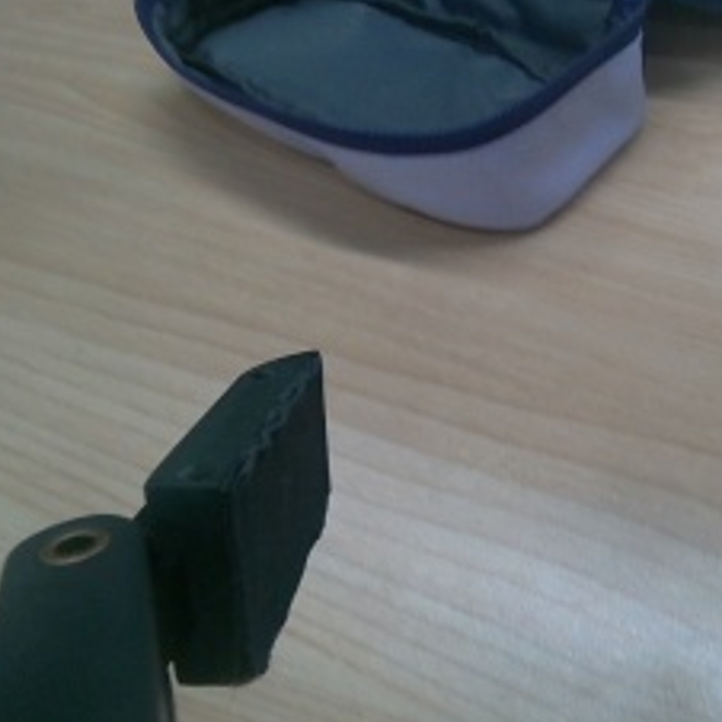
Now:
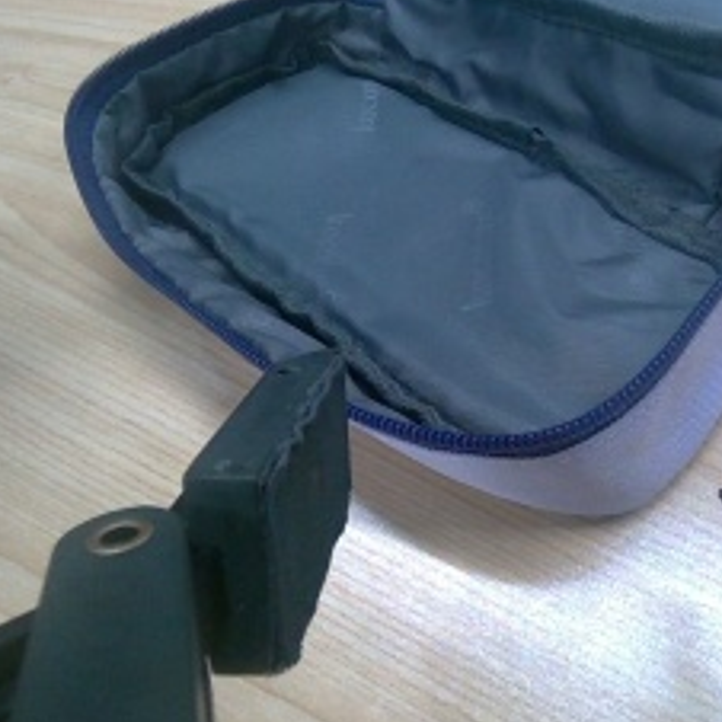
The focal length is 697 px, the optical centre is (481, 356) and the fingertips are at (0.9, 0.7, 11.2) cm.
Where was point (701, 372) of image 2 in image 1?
[572, 128]
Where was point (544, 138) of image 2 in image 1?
[485, 31]
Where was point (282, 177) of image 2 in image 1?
[291, 58]
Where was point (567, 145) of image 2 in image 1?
[502, 37]
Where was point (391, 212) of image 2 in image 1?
[371, 78]
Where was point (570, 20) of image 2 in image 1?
out of view
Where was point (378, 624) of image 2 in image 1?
[353, 297]
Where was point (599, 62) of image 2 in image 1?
out of view
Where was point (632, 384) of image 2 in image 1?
[518, 108]
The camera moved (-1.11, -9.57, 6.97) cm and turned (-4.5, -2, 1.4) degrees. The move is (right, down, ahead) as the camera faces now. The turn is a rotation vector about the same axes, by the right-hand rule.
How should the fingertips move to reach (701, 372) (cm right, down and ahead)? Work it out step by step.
Same point in image 1: (572, 128)
Lens distortion: small
Without the rotation = (572, 128) rotated by (4.5, 2, -1.4) degrees = (593, 62)
Parallax in y = 62 - 372 = -310 px
Pixels from centre = 62 - 356 = -294 px
Depth = (focal length * move down - pixels from centre * move ahead) / parallax = (697 * (-9.57) - (-294) * 6.97) / (-310) = (-6670.29 - (-2049.18)) / (-310) = -4621.11 / (-310) = 14.9 cm
Right of the camera = (x - centre x) * depth / focal length = (701 - 481) * 14.9 / 697 = 4.7 cm
Down from the camera = (y - centre y) * depth / focal length = (372 - 356) * 14.9 / 697 = 0.3 cm
From the fingertips = (right, down, depth) - fingertips = (4.7, 0.3, 14.9) - (0.9, 0.7, 11.2) = (3.8, -0.4, 3.7) cm
If I closed now, would that point be between the fingertips? no
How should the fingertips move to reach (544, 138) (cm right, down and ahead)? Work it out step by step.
Same point in image 1: (485, 31)
Lens distortion: small
Without the rotation = (485, 31) rotated by (4.5, 2, -1.4) degrees = (501, -39)
Parallax in y = -39 - 138 = -177 px
Pixels from centre = -39 - 356 = -395 px
Depth = (focal length * move down - pixels from centre * move ahead) / parallax = (697 * (-9.57) - (-395) * 6.97) / (-177) = (-6670.29 - (-2753.15)) / (-177) = -3917.14 / (-177) = 22.1 cm
Right of the camera = (x - centre x) * depth / focal length = (544 - 481) * 22.1 / 697 = 2.0 cm
Down from the camera = (y - centre y) * depth / focal length = (138 - 356) * 22.1 / 697 = -6.9 cm
From the fingertips = (right, down, depth) - fingertips = (2.0, -6.9, 22.1) - (0.9, 0.7, 11.2) = (1.1, -7.6, 10.9) cm
If I closed now, would that point be between the fingertips? no
